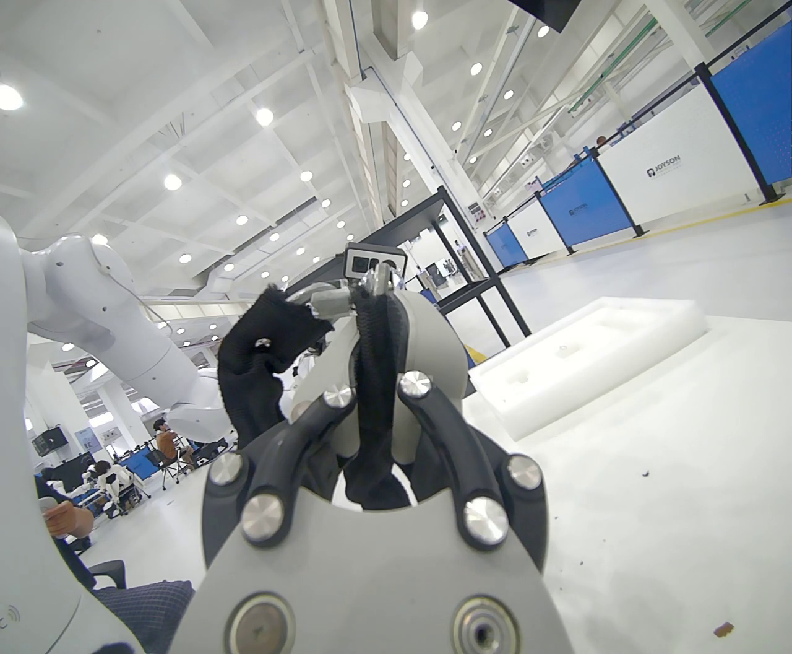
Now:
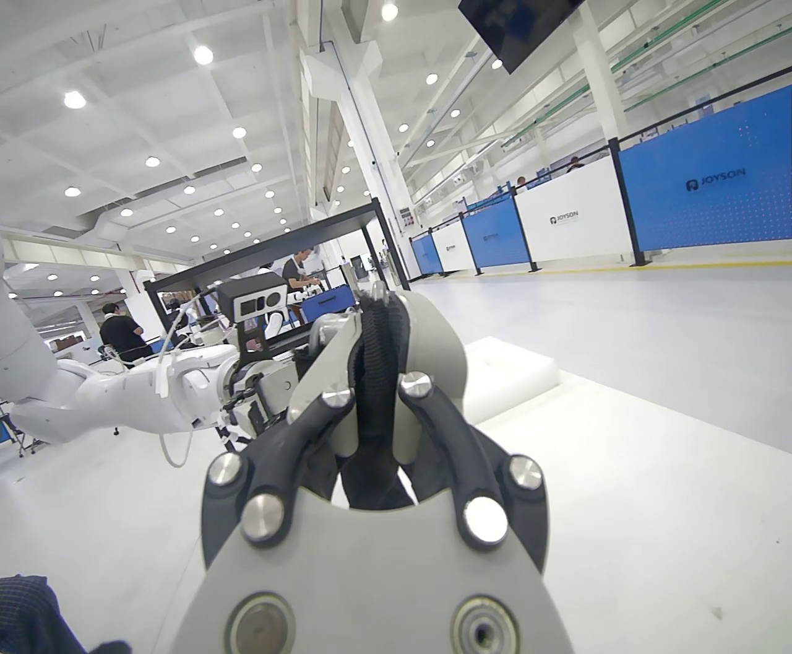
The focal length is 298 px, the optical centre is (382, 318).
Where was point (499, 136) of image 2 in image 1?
[563, 103]
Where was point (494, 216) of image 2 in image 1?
[576, 186]
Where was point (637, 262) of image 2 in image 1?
[767, 199]
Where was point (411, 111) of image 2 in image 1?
[461, 106]
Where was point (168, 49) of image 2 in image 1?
[239, 118]
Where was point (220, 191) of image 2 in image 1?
[299, 232]
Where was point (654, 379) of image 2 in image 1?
out of view
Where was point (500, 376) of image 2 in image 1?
[626, 334]
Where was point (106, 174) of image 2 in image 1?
[211, 237]
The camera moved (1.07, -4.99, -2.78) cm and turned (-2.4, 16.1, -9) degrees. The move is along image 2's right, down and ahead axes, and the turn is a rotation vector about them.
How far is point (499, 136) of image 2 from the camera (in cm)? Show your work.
Same point in image 1: (563, 103)
Lens distortion: too large to triangulate
Estimated depth ≈ 564.7 cm
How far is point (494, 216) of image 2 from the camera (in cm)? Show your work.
Same point in image 1: (576, 186)
Lens distortion: too large to triangulate
Estimated depth ≈ 401.3 cm
